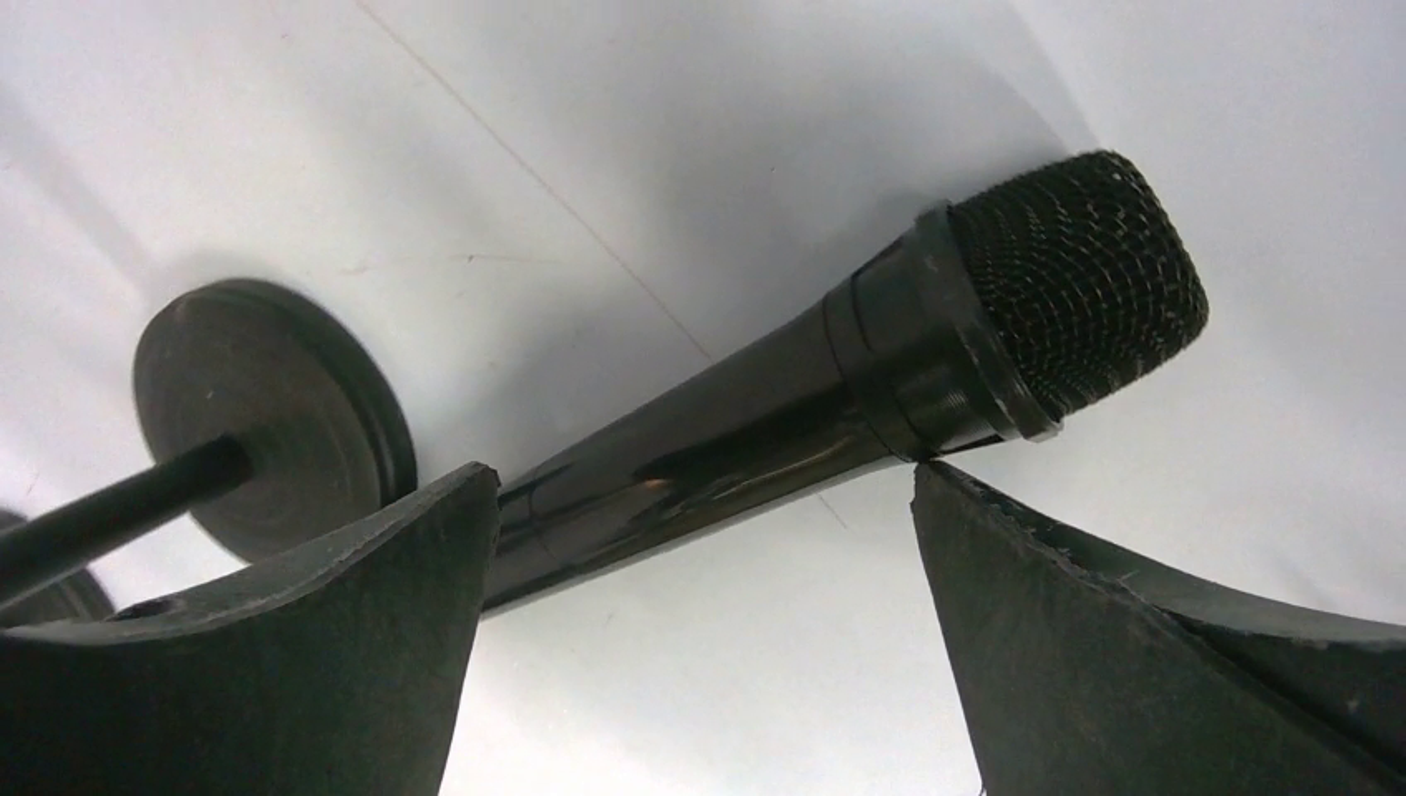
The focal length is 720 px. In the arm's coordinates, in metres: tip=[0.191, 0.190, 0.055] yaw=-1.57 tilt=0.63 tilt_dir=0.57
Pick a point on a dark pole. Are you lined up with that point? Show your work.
Dark pole: pixel (50, 546)
Going straight down, the gripper lands at: (724, 461)
Offset right in the picture ≈ -0.160 m
Offset up in the picture ≈ -0.028 m
Picture right, in the arm's axes = (cos(yaw), sin(yaw)) = (cos(-1.57), sin(-1.57)) = (0.001, -1.000)
Picture up, in the arm's axes = (-sin(yaw), cos(yaw)) = (1.000, 0.001)
Move = offset right * picture right + offset up * picture up = -0.160 * (0.001, -1.000) + (-0.028) * (1.000, 0.001) = (-0.028, 0.160) m
Goal = tip + move = (0.191, 0.190) + (-0.028, 0.160) = (0.163, 0.350) m
Length of the move = sqrt((-0.028)^2 + 0.160^2) = 0.162 m
Lined up (within 0.02 m)? 0.162 >= 0.02, so no
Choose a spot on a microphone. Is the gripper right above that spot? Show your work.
Microphone: pixel (1032, 297)
Going straight down, the gripper lands at: (724, 461)
Offset right in the picture ≈ 0.057 m
Offset up in the picture ≈ 0.042 m
Picture right, in the arm's axes = (cos(yaw), sin(yaw)) = (cos(-1.57), sin(-1.57)) = (0.001, -1.000)
Picture up, in the arm's axes = (-sin(yaw), cos(yaw)) = (1.000, 0.001)
Move = offset right * picture right + offset up * picture up = 0.057 * (0.001, -1.000) + 0.042 * (1.000, 0.001) = (0.042, -0.057) m
Goal = tip + move = (0.191, 0.190) + (0.042, -0.057) = (0.233, 0.133) m
Length of the move = sqrt(0.042^2 + (-0.057)^2) = 0.071 m
Lined up (within 0.02 m)? 0.071 >= 0.02, so no
